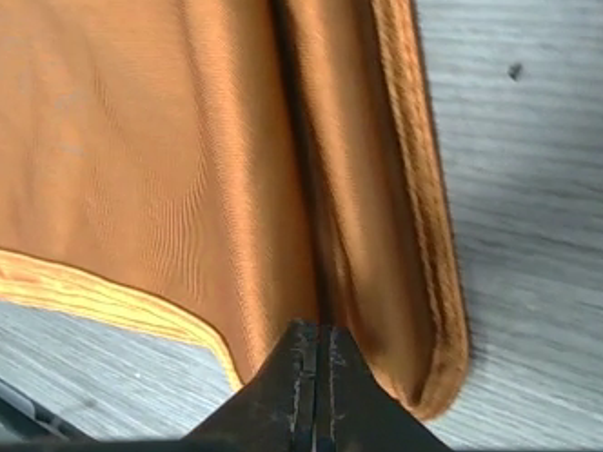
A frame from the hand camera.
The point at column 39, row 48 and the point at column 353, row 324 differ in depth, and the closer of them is the point at column 353, row 324.
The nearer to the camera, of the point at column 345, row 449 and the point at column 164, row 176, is the point at column 345, row 449.
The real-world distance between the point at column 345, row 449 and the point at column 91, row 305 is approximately 196 mm.
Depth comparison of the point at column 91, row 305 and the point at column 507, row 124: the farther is the point at column 91, row 305.
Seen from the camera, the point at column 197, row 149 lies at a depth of 178 mm.
